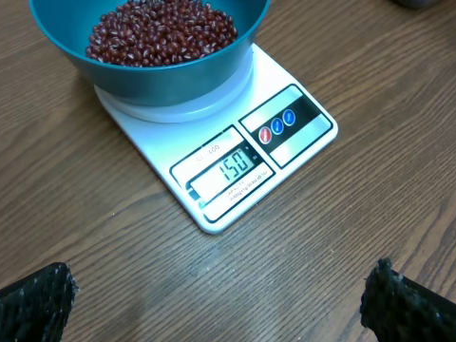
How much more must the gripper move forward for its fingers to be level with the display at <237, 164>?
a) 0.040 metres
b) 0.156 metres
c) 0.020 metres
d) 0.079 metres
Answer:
b
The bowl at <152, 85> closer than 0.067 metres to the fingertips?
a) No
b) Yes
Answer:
a
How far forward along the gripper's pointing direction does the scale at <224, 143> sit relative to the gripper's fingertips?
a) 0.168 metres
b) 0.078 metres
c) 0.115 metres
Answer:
a
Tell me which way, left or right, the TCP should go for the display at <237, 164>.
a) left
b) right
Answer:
b
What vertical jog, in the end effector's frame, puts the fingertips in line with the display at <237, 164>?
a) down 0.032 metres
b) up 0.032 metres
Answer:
a
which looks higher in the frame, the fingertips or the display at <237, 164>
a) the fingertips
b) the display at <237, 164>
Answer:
b
